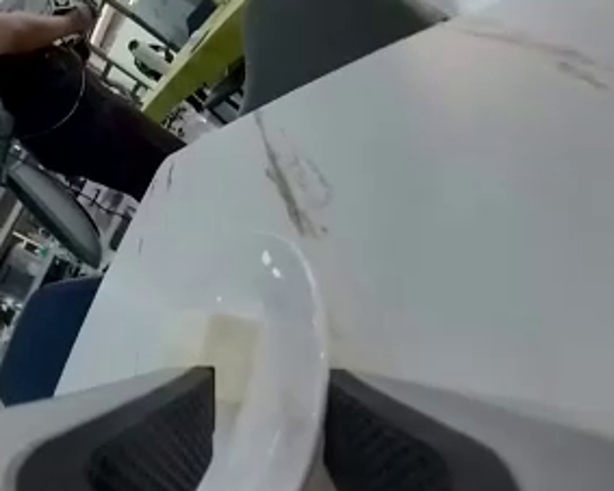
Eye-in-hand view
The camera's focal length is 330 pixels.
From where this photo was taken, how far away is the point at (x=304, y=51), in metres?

0.500 metres.

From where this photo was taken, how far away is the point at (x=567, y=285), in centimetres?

7.7 centimetres.

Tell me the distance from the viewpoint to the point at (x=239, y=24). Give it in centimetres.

91.8 centimetres.

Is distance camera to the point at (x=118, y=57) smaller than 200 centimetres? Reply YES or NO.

NO.

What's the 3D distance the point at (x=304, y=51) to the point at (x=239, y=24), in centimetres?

61.2 centimetres.

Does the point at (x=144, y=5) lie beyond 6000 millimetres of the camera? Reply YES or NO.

NO.

